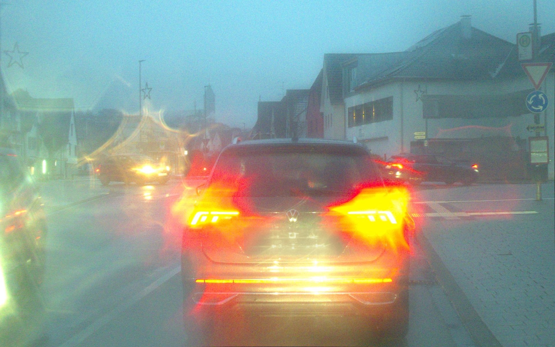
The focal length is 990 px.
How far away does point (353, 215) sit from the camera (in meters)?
7.17

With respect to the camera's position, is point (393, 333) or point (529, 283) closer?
point (393, 333)

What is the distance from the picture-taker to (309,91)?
7.25 meters

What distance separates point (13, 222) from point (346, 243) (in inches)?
151

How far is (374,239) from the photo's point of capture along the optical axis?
23.5 feet

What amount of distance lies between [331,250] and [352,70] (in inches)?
51.9

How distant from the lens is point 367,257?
7.16 meters

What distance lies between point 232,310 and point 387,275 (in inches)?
45.4

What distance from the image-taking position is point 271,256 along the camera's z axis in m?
7.24

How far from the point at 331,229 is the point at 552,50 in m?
20.6

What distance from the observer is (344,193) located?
7.22m

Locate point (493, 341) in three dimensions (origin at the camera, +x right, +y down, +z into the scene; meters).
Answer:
(1.76, 1.37, 7.98)

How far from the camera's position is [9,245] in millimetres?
9387

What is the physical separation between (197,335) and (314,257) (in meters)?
1.02

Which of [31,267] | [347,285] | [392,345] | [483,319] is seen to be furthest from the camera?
[31,267]

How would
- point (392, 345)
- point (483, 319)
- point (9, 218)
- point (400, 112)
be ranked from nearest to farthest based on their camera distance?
point (392, 345), point (483, 319), point (9, 218), point (400, 112)

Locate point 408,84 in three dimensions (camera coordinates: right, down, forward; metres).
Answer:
(9.68, -6.24, 72.42)

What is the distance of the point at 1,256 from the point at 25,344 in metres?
1.36

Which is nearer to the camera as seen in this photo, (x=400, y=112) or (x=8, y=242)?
(x=8, y=242)

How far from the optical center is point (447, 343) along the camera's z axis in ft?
26.2

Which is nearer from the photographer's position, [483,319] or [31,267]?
[483,319]

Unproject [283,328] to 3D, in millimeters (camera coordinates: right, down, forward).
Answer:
(53, 1126, 7108)

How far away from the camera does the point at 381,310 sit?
280 inches
